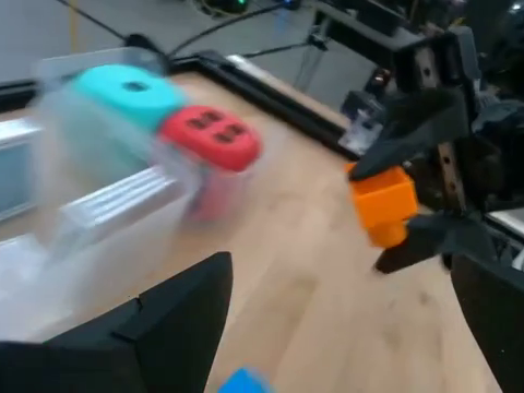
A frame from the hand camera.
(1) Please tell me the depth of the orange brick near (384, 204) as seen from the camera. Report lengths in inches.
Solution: Somewhere near 7.8 in.
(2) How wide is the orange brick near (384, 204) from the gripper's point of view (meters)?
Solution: Close to 0.034 m.
